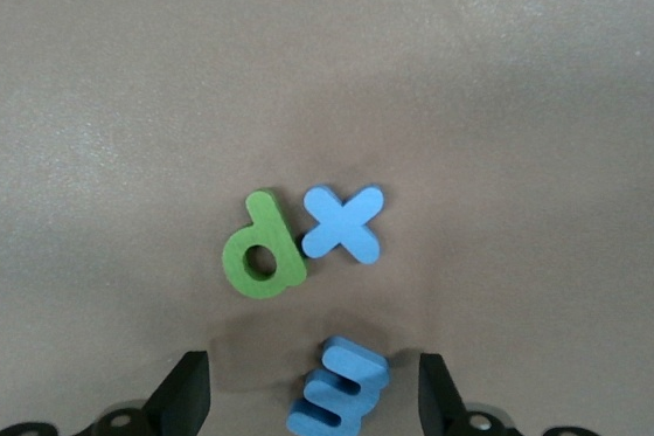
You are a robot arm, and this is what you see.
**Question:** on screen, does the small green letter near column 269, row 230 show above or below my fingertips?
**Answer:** above

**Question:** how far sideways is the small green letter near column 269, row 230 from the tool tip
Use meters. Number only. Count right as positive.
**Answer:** -0.012

